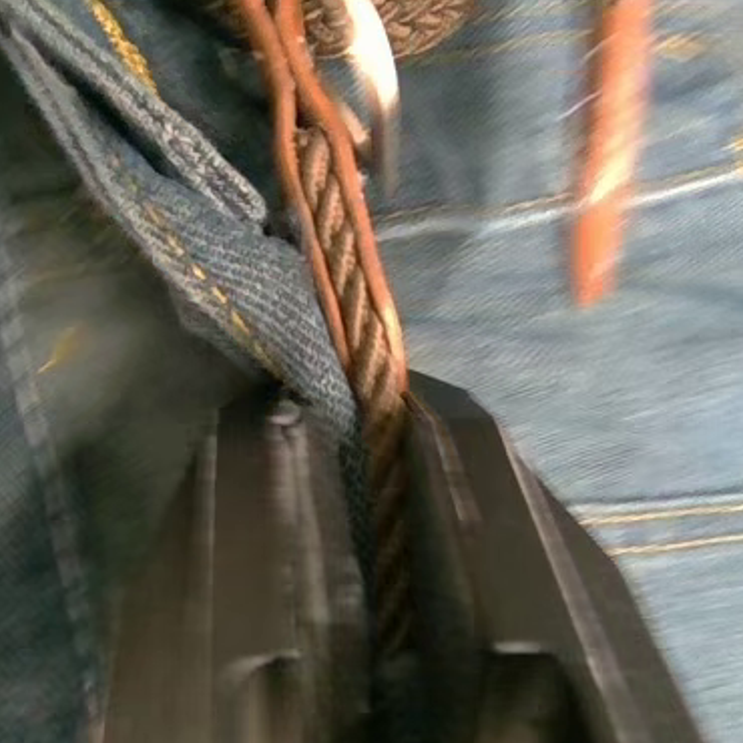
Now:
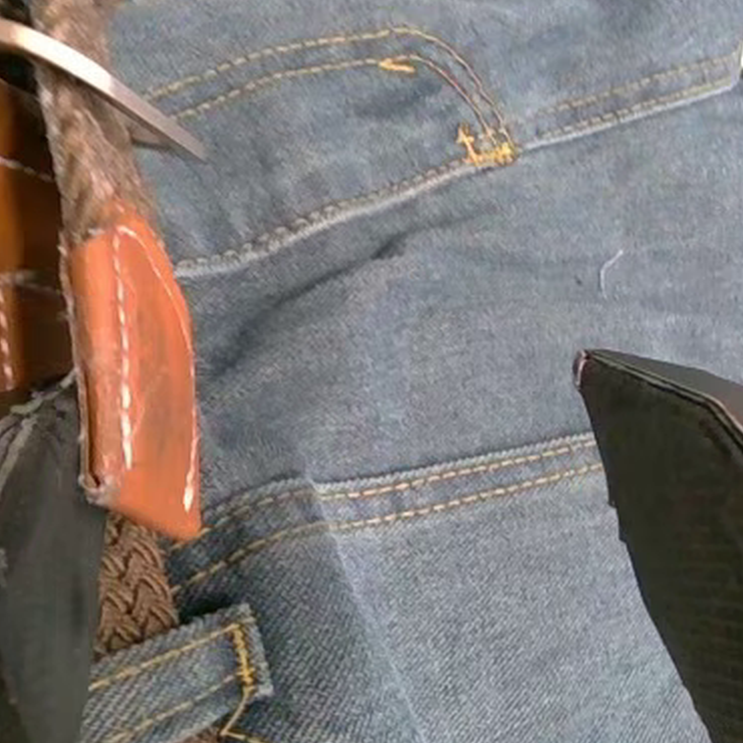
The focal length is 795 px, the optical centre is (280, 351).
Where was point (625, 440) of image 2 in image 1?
on the gripper
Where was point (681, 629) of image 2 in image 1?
on the gripper
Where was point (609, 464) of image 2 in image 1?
on the gripper
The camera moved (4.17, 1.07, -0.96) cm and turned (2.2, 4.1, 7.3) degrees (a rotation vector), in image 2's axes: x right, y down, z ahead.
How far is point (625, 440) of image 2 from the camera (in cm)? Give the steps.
In image 1: it moves with the camera, so can't triangulate
Depth by eye ≈ 9.4 cm
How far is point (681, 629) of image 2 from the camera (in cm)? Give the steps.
In image 1: it moves with the camera, so can't triangulate
Depth by eye ≈ 8.1 cm
